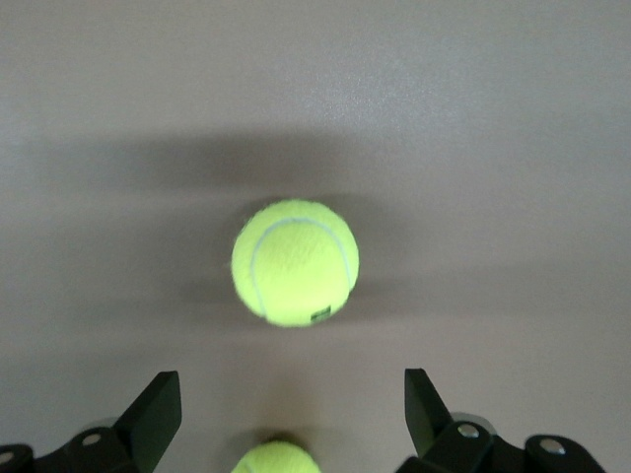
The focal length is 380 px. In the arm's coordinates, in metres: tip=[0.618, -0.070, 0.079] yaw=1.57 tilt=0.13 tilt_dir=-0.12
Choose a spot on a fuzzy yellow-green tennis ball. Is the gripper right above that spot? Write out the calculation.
Fuzzy yellow-green tennis ball: at (294, 251)
Spot straight below the gripper: (301, 299)
Error right in the image ≈ 0.000 m
Error up in the image ≈ 0.047 m
Image right, in the arm's axes = (cos(yaw), sin(yaw)) = (cos(1.57), sin(1.57)) = (0.001, 1.000)
Image up, in the arm's axes = (-sin(yaw), cos(yaw)) = (-1.000, 0.001)
Move = error right · image right + error up · image up = 0.000 · (0.001, 1.000) + 0.047 · (-1.000, 0.001) = (-0.047, 0.000) m
Goal = tip + move = (0.618, -0.070) + (-0.047, 0.000) = (0.571, -0.070) m
Length of the move = √((-0.047)² + 0.000²) = 0.047 m
Lined up (within 0.02 m)? 0.047 ≥ 0.02, so no
